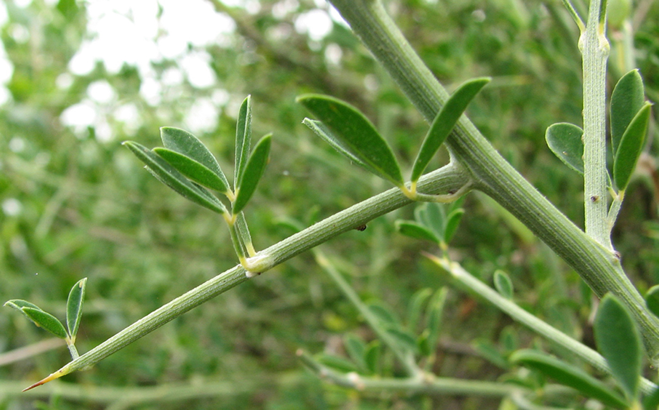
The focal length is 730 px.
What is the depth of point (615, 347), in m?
0.082
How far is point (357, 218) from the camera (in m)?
0.098
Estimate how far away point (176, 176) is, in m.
0.102
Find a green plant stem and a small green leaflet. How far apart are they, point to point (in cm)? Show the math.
Green plant stem: at (267, 258), depth ~ 9.9 cm
Small green leaflet: at (619, 343), depth ~ 8.2 cm
Difference in the image plane ~ 4.2 cm
Depth difference = 9.9 - 8.2 = 1.7 cm
Distance = sqrt(difference in the image plane**2 + depth difference**2) = sqrt(4.2**2 + 1.7**2) = 4.5 cm
